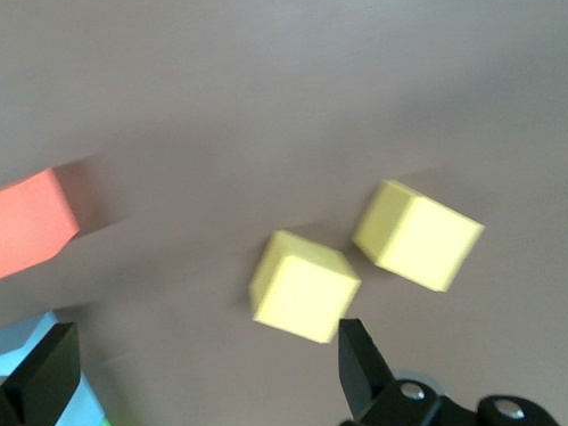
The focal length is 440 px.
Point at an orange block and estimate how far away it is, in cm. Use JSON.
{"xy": [11, 229], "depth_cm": 33.1}
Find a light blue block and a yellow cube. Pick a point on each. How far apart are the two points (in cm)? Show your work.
Light blue block: at (6, 347), depth ≈ 36.4 cm
Yellow cube: at (305, 285), depth ≈ 34.8 cm
Offset in the image plane ≈ 25.3 cm
Depth offset = 36.4 - 34.8 = 1.6 cm
Straight-line distance = sqrt(offset in the image plane^2 + depth offset^2) = sqrt(25.3^2 + 1.6^2) = 25.4 cm
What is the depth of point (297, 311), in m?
0.353
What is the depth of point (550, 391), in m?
0.451
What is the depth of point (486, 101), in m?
0.386
